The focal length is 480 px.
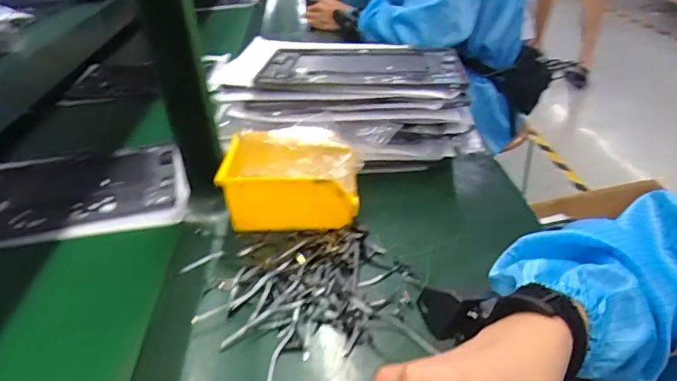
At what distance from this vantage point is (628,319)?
1.014ft

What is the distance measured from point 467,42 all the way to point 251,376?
914mm

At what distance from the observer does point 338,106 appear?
570 mm

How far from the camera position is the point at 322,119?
0.574 metres

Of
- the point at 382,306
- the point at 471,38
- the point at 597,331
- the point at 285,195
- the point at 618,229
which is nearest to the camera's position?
the point at 597,331

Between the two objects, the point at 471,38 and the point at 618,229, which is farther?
the point at 471,38

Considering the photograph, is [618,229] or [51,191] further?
[51,191]

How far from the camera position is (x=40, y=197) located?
1.950ft

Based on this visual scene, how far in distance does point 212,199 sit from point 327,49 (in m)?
0.297

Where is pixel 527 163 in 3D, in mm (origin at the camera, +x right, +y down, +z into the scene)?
(725, -105, 1825)

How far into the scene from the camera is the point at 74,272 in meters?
0.570

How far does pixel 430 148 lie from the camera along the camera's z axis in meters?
0.581

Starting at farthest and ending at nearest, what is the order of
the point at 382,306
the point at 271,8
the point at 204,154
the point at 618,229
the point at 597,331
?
the point at 271,8, the point at 204,154, the point at 382,306, the point at 618,229, the point at 597,331

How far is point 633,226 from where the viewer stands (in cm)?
37.1

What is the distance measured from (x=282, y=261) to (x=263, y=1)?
120.7 centimetres

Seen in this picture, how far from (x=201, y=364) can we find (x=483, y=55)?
98.8 cm

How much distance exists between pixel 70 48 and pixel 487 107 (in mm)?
1341

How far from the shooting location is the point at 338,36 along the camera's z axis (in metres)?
1.154

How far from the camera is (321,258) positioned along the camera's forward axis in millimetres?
457

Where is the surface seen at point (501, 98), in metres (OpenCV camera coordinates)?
(0.396, -0.223, 1.155)

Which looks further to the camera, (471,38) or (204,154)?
(471,38)

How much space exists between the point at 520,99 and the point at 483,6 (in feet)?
0.855

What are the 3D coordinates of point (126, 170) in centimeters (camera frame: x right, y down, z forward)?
(-28.3, -2.6, 63.8)
